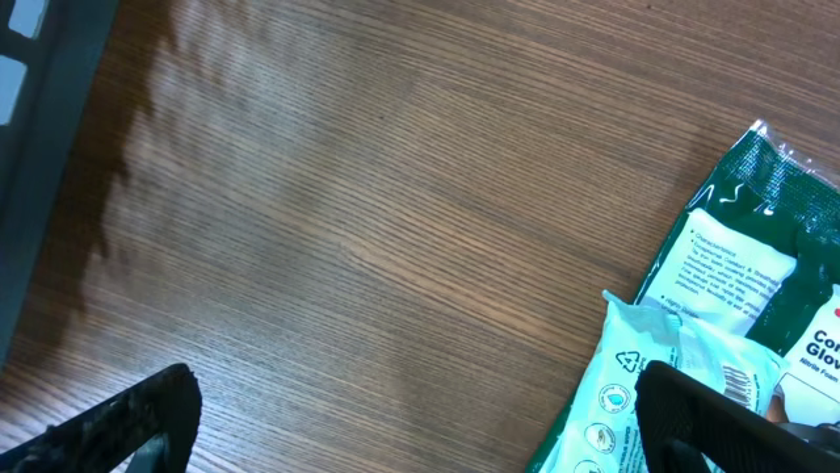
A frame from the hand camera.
Compared with the fingertips, the barcode sits off to the side by 13.8 cm to the right.
In the gripper's forward direction, the gap from the tips to the package at (649, 334) measures 7.4 cm.
Moving straight along its axis, the tool tip reaches the level of the barcode after 6.5 cm.
